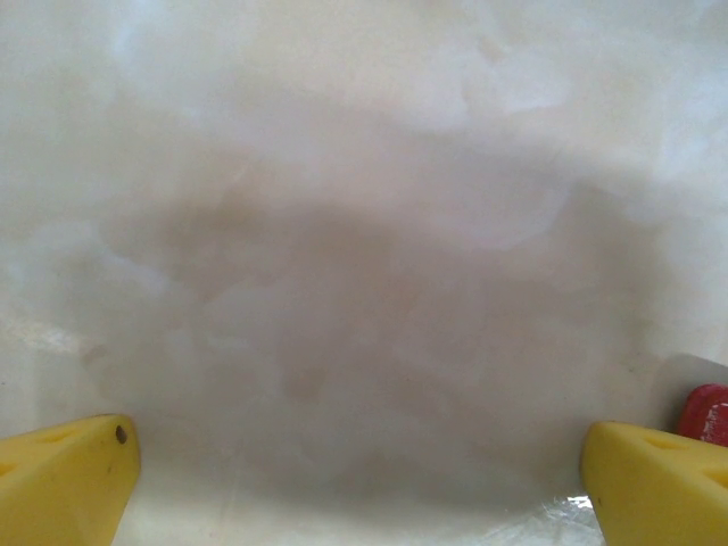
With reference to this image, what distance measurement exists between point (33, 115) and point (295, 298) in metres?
0.061

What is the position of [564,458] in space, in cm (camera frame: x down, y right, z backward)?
(3.8, 4.4, -9.4)

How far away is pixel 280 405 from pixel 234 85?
0.063 m

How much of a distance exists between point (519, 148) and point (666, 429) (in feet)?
0.217

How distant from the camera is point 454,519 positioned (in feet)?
0.314

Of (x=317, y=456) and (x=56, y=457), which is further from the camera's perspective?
(x=317, y=456)

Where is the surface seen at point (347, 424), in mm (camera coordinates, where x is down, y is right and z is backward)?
(31, -2, -93)

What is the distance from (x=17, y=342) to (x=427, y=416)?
85 millimetres

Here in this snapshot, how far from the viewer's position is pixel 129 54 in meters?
0.083

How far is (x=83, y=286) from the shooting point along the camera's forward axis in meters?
0.089

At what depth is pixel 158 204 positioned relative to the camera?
0.086 meters

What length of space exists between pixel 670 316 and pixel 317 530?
0.282ft

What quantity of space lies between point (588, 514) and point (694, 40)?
0.097 metres

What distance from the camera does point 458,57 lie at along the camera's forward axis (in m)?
0.082

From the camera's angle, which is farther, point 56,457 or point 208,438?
point 208,438

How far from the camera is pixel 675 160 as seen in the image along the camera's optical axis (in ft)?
0.279

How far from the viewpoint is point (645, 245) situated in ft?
0.286

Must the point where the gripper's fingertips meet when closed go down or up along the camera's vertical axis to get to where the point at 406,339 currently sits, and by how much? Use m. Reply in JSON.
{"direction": "up", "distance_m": 0.022}

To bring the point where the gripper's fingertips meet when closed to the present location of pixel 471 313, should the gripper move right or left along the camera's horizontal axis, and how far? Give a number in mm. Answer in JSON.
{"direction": "right", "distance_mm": 22}

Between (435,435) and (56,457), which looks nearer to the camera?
(56,457)

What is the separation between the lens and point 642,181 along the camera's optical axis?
0.086 metres

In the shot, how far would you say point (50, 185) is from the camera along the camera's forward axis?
3.39 inches

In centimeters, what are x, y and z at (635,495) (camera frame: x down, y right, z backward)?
(3.8, 4.9, -7.7)

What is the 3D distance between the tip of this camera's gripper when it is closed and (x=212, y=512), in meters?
0.036

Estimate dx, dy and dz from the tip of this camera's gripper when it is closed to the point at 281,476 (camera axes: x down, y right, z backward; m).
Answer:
(0.008, -0.017, -0.001)
